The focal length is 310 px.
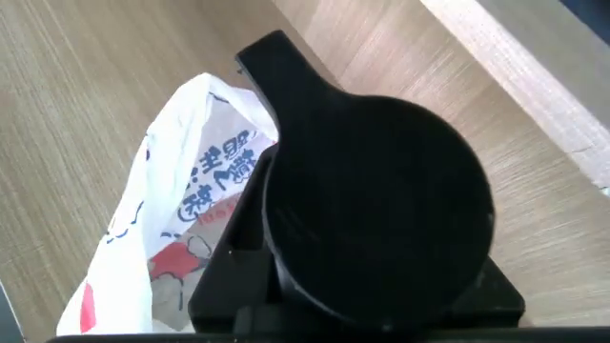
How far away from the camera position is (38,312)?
0.795 feet

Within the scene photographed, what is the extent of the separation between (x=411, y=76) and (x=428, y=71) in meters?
0.026

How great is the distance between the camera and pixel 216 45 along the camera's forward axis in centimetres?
48.8

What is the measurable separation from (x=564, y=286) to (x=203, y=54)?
574mm

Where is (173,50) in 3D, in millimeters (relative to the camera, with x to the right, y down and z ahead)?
(-189, -176, 448)

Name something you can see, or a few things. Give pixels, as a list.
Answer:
- shopping bag (124, 257)

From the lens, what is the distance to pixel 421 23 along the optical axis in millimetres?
399

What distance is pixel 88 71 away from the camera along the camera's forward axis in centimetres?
37.7

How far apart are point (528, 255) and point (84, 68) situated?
0.606m

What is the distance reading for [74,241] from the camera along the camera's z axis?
276 millimetres

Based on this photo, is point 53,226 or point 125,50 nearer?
point 53,226

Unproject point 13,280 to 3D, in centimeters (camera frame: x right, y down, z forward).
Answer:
(-23.3, 8.9, 24.6)

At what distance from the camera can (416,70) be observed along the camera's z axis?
425mm

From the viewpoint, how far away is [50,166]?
30.6 centimetres

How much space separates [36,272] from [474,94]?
19.01 inches

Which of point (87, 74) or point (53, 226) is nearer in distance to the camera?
point (53, 226)

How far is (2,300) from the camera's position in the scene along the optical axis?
23.9 centimetres
